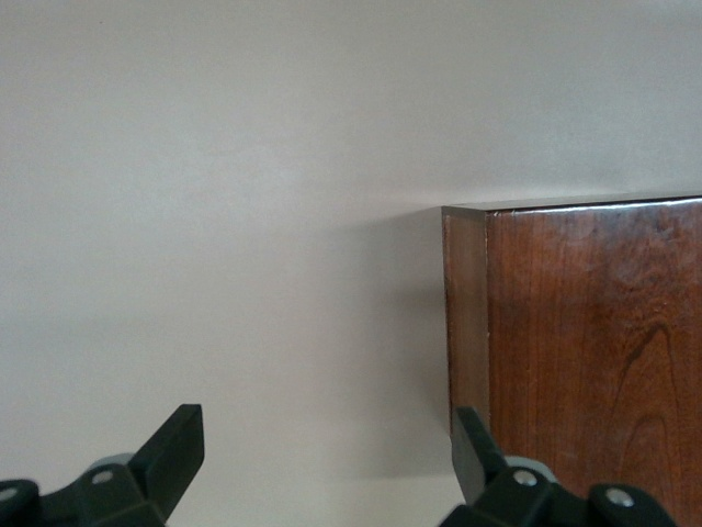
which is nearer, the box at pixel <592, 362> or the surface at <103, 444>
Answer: the box at pixel <592, 362>
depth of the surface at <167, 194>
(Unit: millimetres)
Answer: 584mm
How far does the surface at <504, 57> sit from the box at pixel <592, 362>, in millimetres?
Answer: 395mm
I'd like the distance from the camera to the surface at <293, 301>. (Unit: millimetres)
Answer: 605mm
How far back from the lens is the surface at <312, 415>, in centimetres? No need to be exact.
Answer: 63cm
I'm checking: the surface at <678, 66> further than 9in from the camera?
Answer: yes
